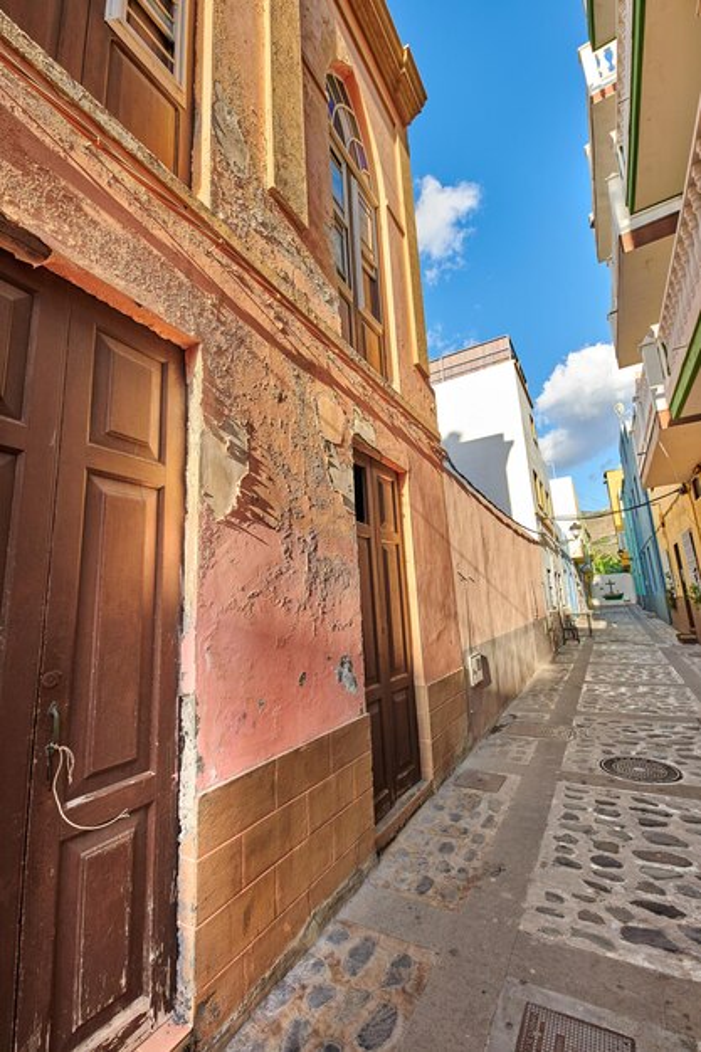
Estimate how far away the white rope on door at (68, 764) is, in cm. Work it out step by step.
Opposite edges: (49, 743), (123, 821)
True span: about 36.9 cm
Apparent span = sqrt((123 - 49)^2 + (821 - 743)^2) = 108 px
Focal length: about 460 px
Depth = focal length * true span / apparent span = 460 * 36.9 / 108 = 157.2 cm
